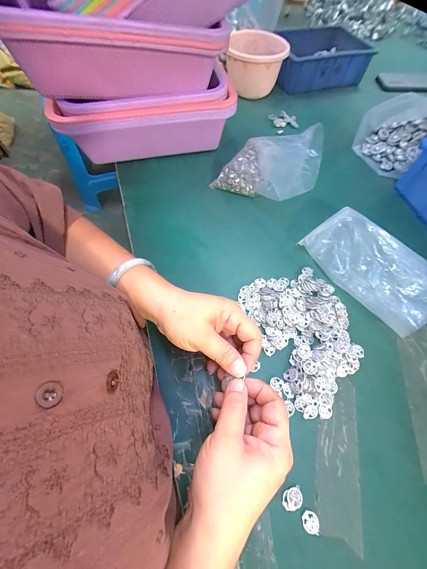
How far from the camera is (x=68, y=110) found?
355mm

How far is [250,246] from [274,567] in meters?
0.35

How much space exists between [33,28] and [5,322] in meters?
0.35

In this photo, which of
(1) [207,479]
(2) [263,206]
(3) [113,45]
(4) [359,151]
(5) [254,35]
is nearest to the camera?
(1) [207,479]

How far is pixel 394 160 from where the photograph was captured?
45.1cm

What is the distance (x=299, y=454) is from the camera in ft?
0.77

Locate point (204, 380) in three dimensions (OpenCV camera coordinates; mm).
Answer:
(-9, 112, 265)

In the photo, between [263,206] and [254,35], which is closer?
[263,206]

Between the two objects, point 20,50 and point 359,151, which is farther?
point 359,151

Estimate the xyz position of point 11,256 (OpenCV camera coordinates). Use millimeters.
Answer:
(-132, -18, 155)

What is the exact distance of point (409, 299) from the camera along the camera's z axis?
261 millimetres

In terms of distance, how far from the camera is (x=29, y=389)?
5.10 inches

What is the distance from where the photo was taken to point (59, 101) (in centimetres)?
34.9

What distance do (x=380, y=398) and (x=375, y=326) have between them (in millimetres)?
89

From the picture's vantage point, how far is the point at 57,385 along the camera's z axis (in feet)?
0.45

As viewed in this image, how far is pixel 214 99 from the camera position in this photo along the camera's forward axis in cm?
38.4

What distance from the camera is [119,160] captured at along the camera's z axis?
0.44 meters

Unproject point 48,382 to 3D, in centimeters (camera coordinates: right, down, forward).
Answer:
(-9.6, 5.8, 13.6)

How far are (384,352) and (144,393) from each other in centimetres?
29.1

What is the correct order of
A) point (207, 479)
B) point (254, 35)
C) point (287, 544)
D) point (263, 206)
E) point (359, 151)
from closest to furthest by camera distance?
point (207, 479), point (287, 544), point (263, 206), point (359, 151), point (254, 35)

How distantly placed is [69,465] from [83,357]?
57 mm

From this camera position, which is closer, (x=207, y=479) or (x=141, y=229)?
(x=207, y=479)

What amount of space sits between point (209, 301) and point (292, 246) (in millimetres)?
201
